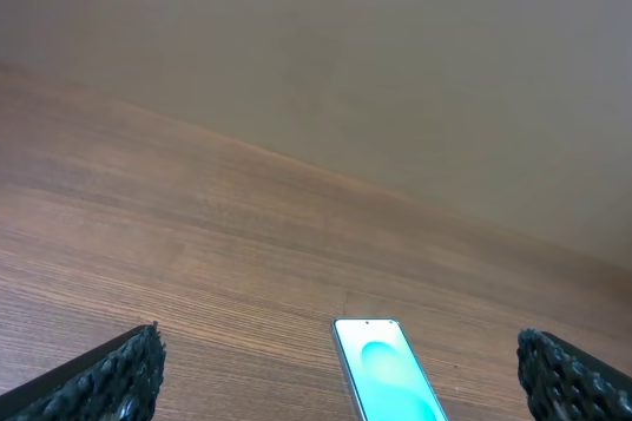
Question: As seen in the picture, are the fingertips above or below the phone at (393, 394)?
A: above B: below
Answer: A

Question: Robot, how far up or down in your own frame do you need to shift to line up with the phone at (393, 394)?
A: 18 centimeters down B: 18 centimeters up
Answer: A

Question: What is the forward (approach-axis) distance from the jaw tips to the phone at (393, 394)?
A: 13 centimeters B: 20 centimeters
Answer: A

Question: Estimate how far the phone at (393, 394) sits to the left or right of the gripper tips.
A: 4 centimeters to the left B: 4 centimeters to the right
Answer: B

